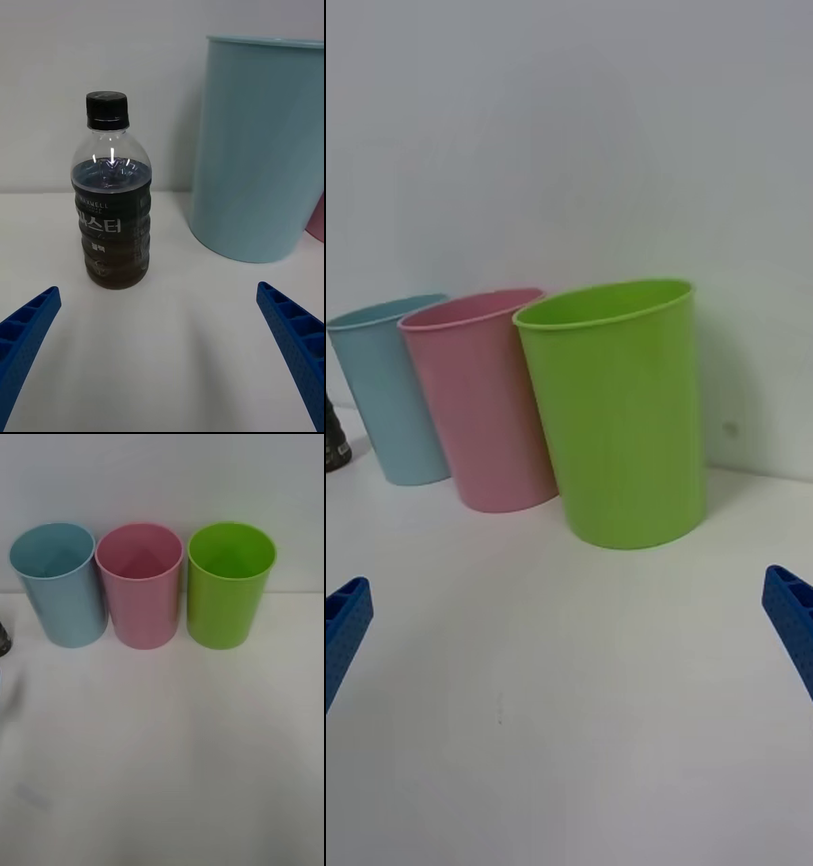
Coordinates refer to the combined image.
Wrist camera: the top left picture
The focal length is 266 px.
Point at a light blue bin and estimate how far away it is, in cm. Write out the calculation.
Location: (260, 145)
Edges: (250, 263), (272, 39)
Size in pixels = sqrt((272 - 250)^2 + (263 - 39)^2) = 225 px
Real size: about 22.6 cm
Distance = focal length * real size / size in pixels = 266 * 22.6 / 225 = 26.7 cm
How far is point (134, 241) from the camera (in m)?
0.242
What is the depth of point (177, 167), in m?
0.434
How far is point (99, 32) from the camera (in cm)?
32.2
